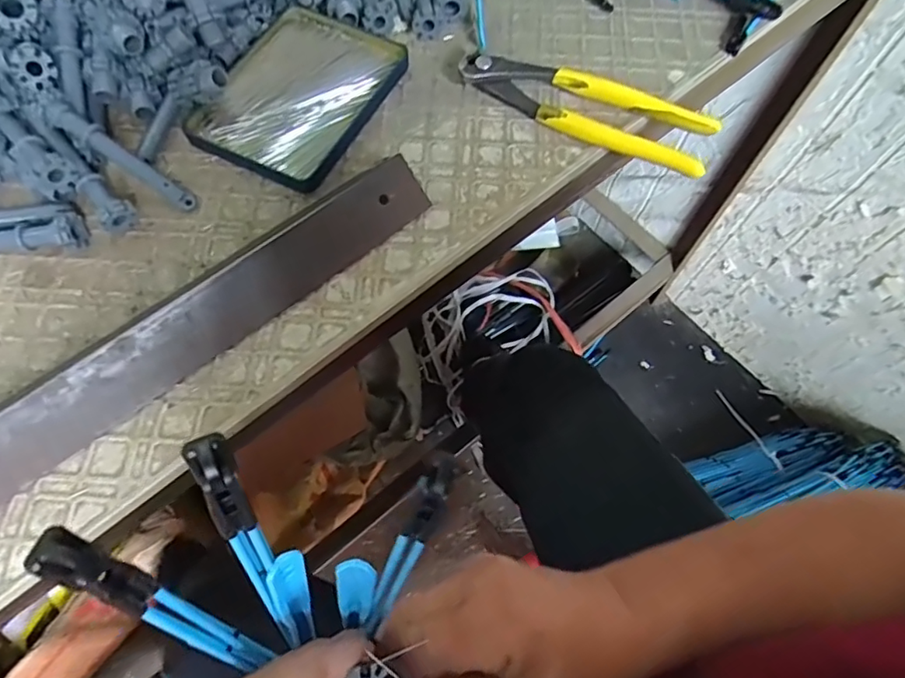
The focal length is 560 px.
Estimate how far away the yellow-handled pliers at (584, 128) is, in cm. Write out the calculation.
Opposite edges: (469, 54), (710, 134)
Physical span across the line of sight ~ 16.1 cm
Apparent span = sqrt((710 - 469)**2 + (134 - 54)**2) = 254 px
Distance from the camera = focal length * physical span / apparent span = 560 * 16.1 / 254 = 35.5 cm
